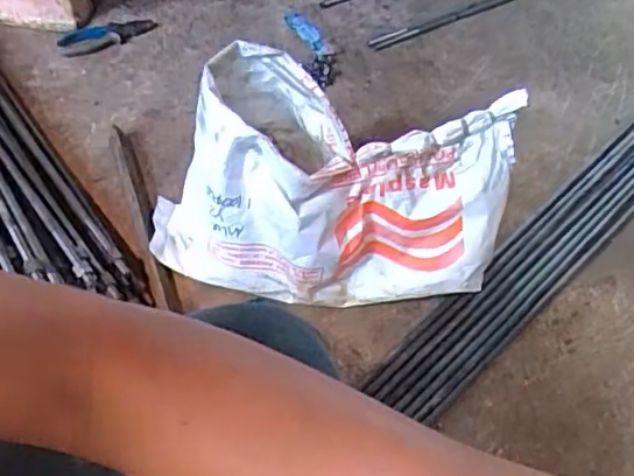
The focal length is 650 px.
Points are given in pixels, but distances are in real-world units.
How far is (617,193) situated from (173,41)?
2.760ft

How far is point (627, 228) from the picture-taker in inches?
40.77

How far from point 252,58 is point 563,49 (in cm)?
77.6

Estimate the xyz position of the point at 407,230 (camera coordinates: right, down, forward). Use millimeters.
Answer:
(119, -10, 860)

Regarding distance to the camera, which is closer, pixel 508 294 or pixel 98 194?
pixel 508 294

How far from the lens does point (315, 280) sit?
0.86 meters

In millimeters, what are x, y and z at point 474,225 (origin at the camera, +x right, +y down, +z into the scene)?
(207, -16, 855)

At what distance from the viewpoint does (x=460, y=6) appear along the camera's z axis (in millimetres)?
1353

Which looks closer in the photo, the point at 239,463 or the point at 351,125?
the point at 239,463

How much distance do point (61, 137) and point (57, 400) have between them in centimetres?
91.0

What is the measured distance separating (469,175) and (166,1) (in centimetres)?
75.5

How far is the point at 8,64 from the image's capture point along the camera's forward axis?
1168 mm

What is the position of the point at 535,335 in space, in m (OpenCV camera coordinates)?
(0.304, 0.135, 0.910)

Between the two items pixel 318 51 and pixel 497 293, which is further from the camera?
pixel 318 51

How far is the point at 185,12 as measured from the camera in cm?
127.1

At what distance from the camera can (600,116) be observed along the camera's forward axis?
1.20 m

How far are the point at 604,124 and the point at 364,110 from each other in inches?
17.12

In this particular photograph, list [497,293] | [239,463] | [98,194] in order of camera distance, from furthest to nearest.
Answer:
[98,194]
[497,293]
[239,463]

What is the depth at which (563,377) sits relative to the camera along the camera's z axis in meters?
0.88

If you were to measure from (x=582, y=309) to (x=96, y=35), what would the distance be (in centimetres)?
96.4

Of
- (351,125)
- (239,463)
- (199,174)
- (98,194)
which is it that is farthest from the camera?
(351,125)

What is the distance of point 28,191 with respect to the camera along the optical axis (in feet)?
2.95

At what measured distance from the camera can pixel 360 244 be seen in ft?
2.81
